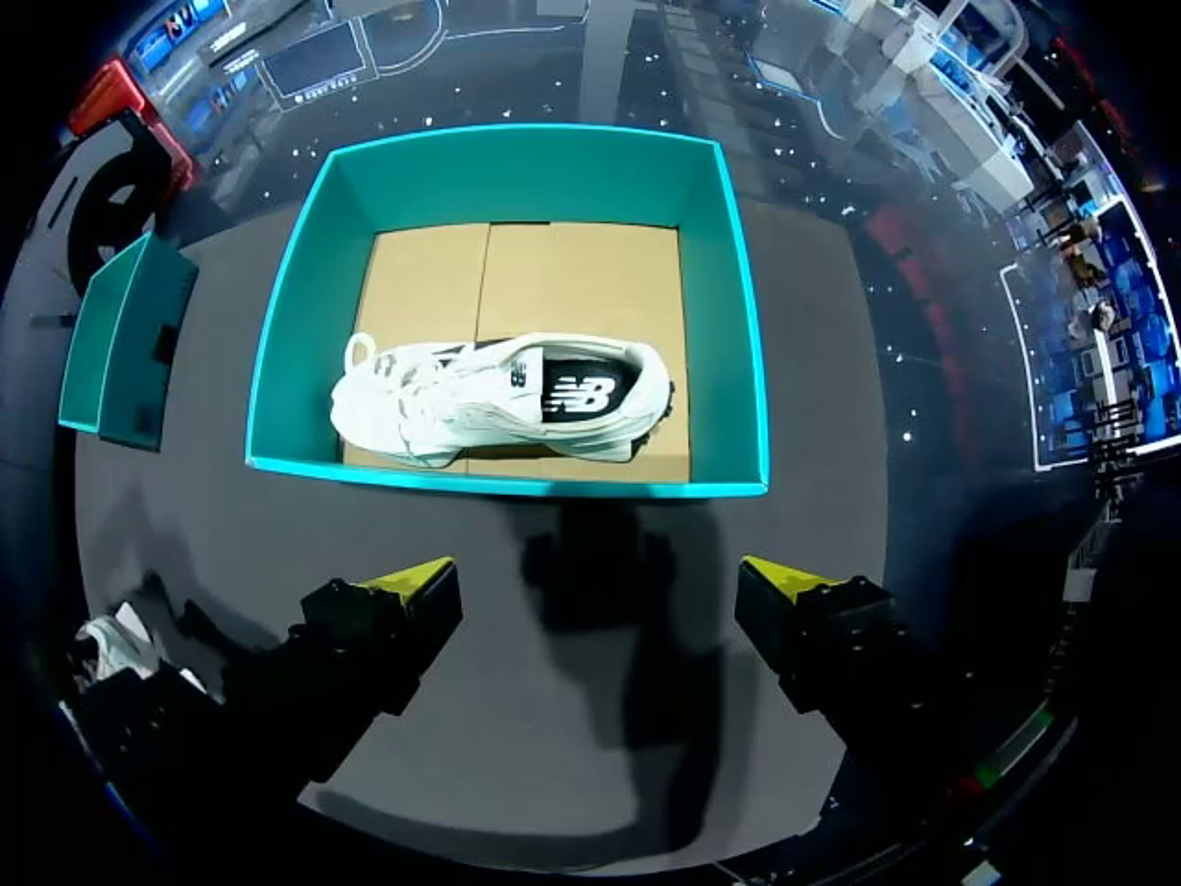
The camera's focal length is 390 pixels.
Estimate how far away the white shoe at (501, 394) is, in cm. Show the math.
Physical size ≈ 7.4 cm
Endpoints: (501, 340), (502, 446)
Size in pixels = √((502 - 501)² + (446 - 340)²) = 106 px
Depth = focal length · physical size / size in pixels = 390 · 7.4 / 106 = 27.2 cm
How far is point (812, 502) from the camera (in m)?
0.38
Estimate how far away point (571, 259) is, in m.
0.39
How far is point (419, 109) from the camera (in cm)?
42.3
